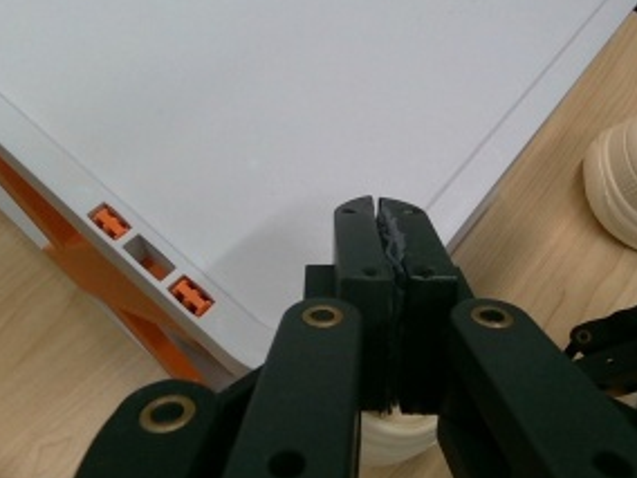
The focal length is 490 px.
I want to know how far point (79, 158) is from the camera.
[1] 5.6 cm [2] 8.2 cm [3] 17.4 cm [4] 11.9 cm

[4]

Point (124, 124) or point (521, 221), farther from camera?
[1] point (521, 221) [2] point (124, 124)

[1]

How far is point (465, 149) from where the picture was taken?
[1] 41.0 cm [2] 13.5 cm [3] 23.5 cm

[2]

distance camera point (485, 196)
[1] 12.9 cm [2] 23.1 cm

[1]

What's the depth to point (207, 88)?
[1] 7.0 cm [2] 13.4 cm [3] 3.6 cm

[2]

